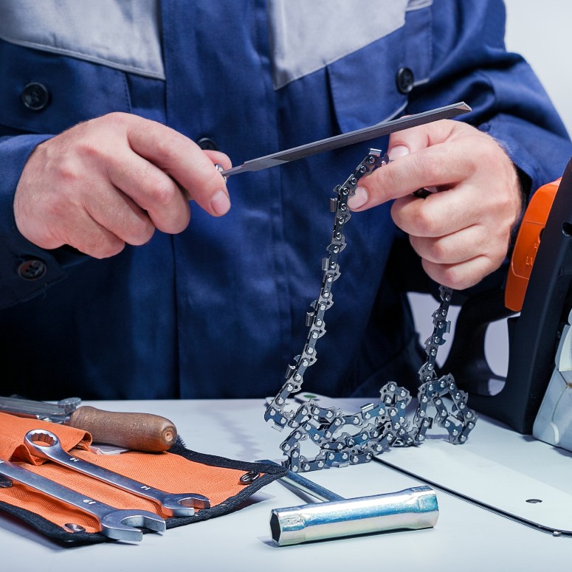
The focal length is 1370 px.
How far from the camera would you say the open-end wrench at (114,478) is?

0.745 m

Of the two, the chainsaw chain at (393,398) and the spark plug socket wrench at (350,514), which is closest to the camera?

The spark plug socket wrench

